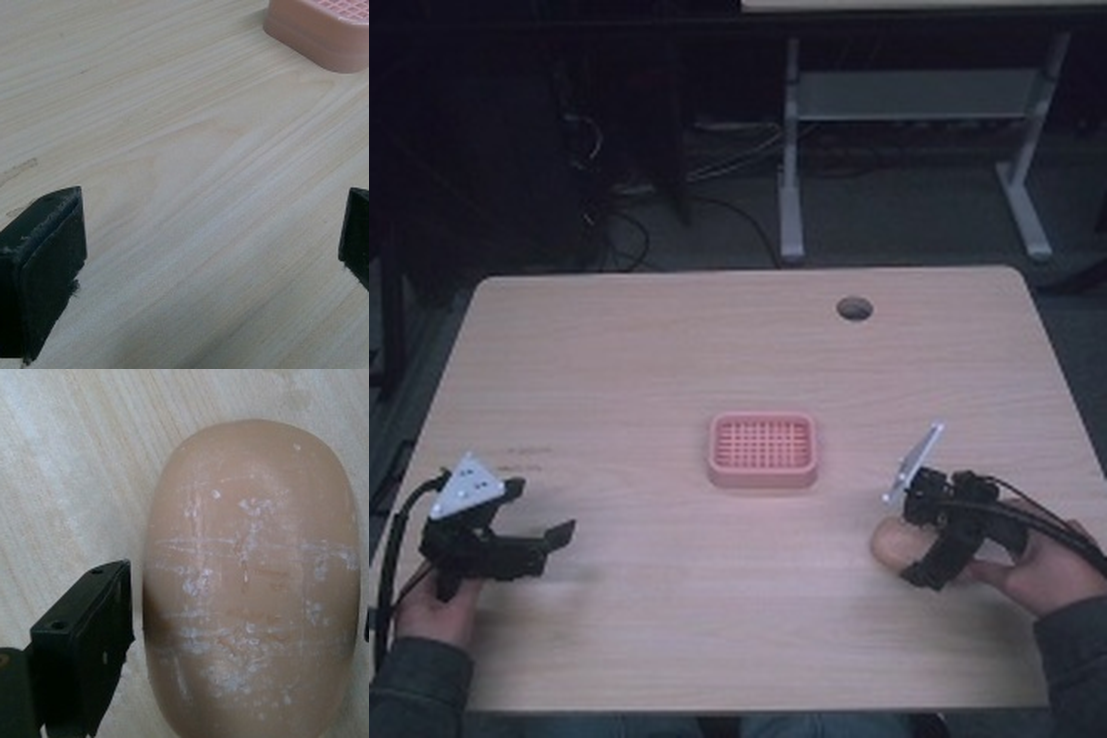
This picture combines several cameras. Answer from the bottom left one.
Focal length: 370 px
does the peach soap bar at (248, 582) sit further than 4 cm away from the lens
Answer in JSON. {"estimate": true}
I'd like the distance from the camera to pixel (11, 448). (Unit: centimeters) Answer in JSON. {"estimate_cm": 11.6}
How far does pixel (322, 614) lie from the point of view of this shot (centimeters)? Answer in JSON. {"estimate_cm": 7.5}
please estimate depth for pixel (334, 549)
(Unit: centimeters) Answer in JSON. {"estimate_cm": 7.6}
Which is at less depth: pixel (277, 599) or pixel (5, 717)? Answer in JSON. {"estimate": "pixel (5, 717)"}
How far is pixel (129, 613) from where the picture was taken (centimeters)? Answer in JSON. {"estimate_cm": 9.4}
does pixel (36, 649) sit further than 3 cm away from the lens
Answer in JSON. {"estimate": true}
